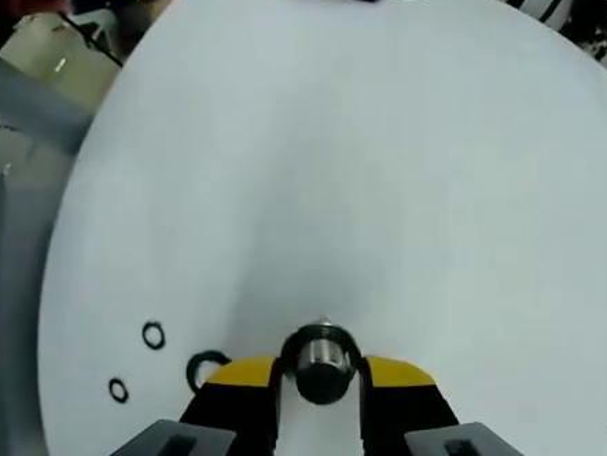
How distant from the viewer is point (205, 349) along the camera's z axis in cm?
15.5

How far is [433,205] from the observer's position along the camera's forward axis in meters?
0.167

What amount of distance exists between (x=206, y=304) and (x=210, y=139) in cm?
10.6

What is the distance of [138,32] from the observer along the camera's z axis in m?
0.581

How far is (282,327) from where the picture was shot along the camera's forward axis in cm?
15.6

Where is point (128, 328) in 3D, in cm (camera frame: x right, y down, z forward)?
(-11.5, 6.6, 15.8)

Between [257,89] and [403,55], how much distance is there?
118mm

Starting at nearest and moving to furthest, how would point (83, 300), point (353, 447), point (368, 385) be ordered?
point (368, 385) < point (353, 447) < point (83, 300)

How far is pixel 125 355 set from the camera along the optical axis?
0.155 metres

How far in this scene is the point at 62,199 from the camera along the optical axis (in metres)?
0.183

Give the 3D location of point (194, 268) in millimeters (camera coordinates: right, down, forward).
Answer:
(-65, 24, 165)

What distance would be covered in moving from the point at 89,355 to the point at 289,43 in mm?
282

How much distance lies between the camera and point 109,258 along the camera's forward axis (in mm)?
169

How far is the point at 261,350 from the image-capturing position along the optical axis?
15.4 cm

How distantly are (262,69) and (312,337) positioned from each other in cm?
18.4

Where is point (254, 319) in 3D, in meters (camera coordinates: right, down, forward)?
(-0.028, 0.051, 0.158)

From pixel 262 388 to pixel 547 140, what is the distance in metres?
0.267

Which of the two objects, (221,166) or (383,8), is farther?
(383,8)

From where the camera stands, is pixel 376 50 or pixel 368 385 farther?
pixel 376 50

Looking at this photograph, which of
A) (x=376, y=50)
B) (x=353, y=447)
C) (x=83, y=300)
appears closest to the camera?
(x=353, y=447)

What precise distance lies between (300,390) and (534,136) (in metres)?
0.247

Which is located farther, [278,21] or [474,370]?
[278,21]

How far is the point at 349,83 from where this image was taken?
18.7cm
